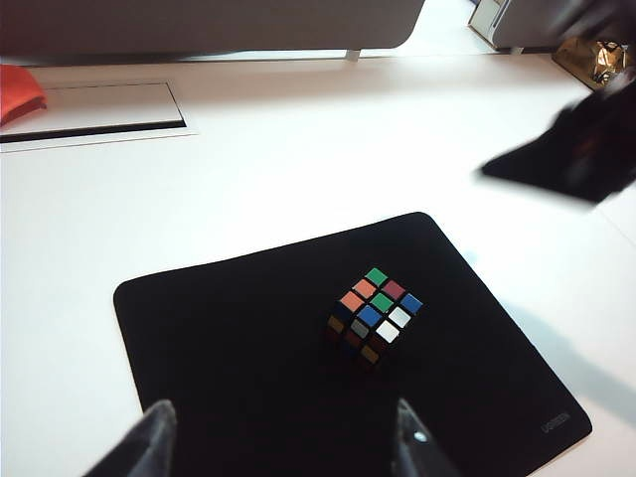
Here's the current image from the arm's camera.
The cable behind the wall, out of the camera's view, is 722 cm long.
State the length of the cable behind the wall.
The cable behind the wall is 722 cm long.
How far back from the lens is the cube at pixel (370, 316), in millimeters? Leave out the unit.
374
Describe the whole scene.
A black mat lies at an angle on a white tabletop, with a multicoloured puzzle cube on it. Blurry dark gripper parts show at the bottom edge, and another blurred dark object reaches in from the right. Part of something red-orange is visible at the upper left, and a grey surface runs along the top.
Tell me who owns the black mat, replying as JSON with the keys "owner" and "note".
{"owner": null, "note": "The photo doesn't show who owns the mat."}
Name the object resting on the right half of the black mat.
It is a scrambled puzzle cube with multicoloured squares, like a Rubik's cube.
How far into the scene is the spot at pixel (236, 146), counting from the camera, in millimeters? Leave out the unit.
563
